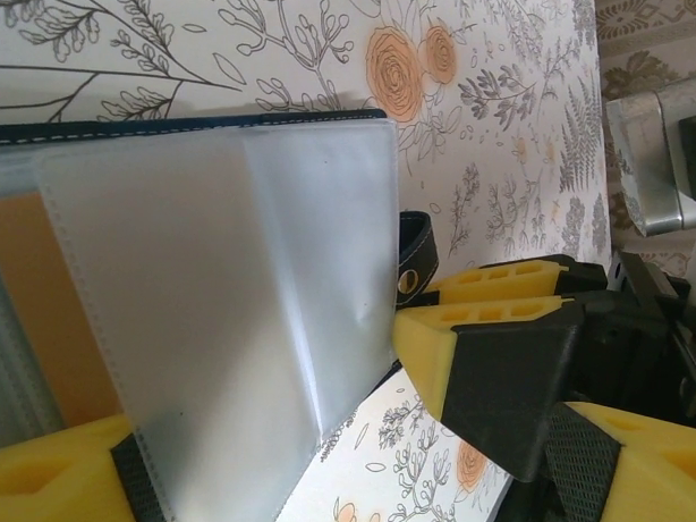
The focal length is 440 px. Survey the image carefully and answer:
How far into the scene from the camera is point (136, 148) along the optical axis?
8.7 centimetres

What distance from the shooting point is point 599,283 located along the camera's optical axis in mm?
161

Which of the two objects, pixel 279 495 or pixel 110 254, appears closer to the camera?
pixel 110 254

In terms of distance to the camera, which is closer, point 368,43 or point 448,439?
point 368,43

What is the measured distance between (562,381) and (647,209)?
55 mm

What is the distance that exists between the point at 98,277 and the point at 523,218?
266 mm

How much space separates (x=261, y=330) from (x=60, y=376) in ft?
0.15

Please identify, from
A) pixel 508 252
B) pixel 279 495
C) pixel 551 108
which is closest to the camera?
pixel 279 495

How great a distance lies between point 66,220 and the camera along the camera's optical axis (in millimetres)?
76

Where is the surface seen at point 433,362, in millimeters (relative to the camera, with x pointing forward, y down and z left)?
(146, 34, -28)

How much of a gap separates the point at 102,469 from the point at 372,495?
0.14m

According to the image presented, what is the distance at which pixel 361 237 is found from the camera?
0.15 metres

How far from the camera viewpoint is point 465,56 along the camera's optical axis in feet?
0.74

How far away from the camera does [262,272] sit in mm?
117

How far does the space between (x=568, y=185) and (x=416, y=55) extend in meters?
0.23

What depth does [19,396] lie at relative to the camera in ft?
0.27

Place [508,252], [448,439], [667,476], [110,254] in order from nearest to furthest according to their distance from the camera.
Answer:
[667,476] → [110,254] → [448,439] → [508,252]

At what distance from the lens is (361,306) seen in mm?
151

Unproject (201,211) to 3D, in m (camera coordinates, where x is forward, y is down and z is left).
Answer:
(0.099, -0.011, 0.033)

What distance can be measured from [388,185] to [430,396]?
2.93 inches

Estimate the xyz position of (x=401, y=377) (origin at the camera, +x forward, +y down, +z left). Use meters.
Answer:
(0.192, 0.051, -0.024)

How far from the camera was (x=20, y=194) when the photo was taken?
0.08 metres

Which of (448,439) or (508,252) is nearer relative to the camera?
(448,439)
